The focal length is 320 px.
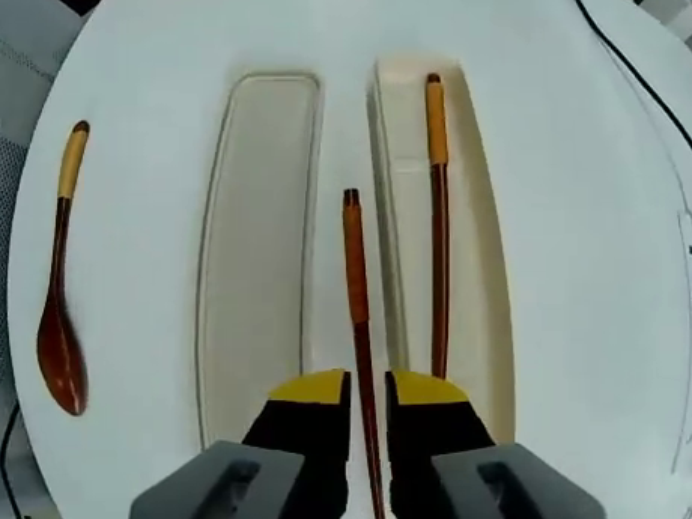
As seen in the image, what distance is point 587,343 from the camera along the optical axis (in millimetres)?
151

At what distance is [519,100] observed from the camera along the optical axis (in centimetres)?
17.4

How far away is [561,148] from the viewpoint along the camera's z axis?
0.559 feet

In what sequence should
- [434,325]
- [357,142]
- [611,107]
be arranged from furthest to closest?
[611,107]
[357,142]
[434,325]

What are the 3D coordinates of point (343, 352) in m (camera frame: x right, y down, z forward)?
(-0.001, 0.043, 0.142)

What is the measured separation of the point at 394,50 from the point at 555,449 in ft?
0.903

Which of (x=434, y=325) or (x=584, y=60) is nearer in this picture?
(x=434, y=325)

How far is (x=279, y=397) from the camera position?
88 millimetres

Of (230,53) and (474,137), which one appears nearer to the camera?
(474,137)

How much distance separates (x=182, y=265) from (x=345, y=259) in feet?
0.263

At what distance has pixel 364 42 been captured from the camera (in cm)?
17.1

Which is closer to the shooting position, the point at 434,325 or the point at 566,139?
the point at 434,325

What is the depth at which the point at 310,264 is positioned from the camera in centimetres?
14.6

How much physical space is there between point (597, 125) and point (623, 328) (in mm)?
160

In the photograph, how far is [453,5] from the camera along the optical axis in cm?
18.6

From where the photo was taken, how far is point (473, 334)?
0.130m

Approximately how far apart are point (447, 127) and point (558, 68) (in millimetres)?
156

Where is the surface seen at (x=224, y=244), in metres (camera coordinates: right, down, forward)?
(-0.058, -0.006, 0.145)

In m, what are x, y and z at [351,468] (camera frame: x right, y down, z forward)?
(0.001, 0.104, 0.132)

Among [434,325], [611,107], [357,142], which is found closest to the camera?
[434,325]

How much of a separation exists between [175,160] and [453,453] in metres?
0.177

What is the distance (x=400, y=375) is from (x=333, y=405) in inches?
1.09

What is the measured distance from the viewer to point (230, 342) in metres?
0.138
